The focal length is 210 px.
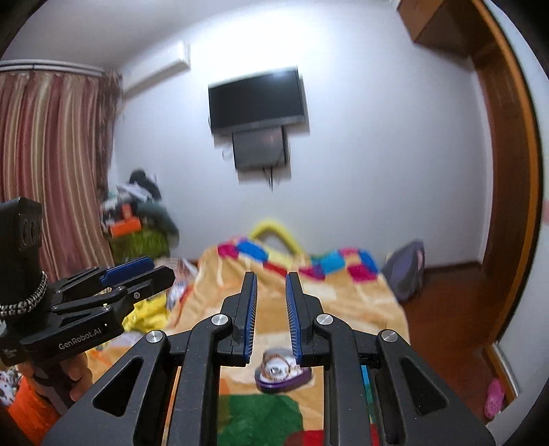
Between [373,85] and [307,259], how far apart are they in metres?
1.394

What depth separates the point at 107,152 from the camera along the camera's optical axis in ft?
5.748

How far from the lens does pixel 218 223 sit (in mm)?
1809

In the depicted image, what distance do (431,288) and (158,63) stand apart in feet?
10.312

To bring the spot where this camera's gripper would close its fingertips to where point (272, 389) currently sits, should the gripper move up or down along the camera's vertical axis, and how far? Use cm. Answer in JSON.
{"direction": "down", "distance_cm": 24.7}

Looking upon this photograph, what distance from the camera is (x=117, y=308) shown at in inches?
3.95

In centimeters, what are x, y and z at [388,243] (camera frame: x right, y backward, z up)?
(98.0, -151.3, -13.0)

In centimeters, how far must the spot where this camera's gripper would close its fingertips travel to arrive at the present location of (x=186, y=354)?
7.7

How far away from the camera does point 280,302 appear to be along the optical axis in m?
0.543

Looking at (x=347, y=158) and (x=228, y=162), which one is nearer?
(x=347, y=158)

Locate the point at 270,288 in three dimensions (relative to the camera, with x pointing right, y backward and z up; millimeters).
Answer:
(9, -663, -198)

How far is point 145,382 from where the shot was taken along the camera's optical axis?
1.67 inches

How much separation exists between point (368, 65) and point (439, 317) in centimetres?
191.6

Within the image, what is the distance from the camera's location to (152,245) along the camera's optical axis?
5.676 feet

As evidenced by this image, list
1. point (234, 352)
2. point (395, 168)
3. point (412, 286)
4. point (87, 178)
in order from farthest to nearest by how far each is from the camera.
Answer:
point (87, 178) → point (395, 168) → point (412, 286) → point (234, 352)

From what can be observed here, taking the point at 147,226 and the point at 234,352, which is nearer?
the point at 234,352

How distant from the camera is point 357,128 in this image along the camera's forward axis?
133.8 cm

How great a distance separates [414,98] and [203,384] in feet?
6.289

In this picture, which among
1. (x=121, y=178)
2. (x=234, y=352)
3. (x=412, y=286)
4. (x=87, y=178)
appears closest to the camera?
(x=234, y=352)

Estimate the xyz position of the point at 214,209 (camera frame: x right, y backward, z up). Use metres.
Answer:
(-0.452, -1.782, 0.148)

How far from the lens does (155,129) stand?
1.701 m

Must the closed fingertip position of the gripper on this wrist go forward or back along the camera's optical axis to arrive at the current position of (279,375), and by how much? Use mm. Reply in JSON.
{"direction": "forward", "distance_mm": 180}

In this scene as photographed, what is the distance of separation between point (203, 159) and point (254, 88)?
0.725 m

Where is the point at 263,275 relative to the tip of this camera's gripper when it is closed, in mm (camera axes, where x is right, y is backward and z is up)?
(-16, -652, -146)

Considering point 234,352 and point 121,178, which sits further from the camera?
point 121,178

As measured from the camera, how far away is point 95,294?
0.144 m

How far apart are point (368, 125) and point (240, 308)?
1.639m
